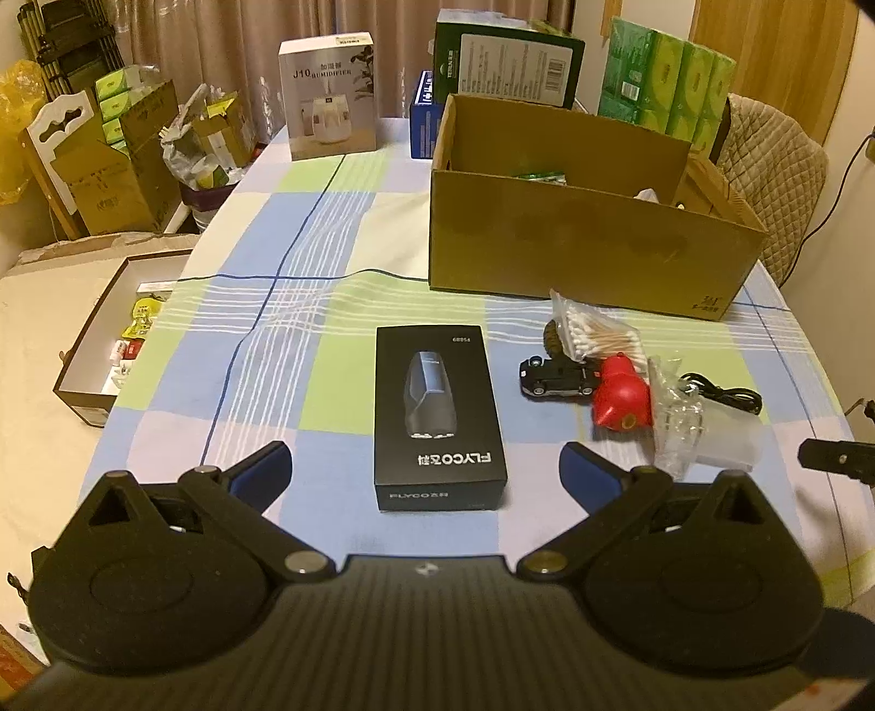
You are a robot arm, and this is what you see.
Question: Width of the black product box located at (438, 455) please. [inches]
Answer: 3.1in

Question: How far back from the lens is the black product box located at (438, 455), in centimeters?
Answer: 23.7cm

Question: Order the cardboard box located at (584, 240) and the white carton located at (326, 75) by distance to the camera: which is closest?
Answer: the cardboard box

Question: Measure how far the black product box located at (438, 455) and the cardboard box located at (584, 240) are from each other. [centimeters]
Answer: 22.1cm

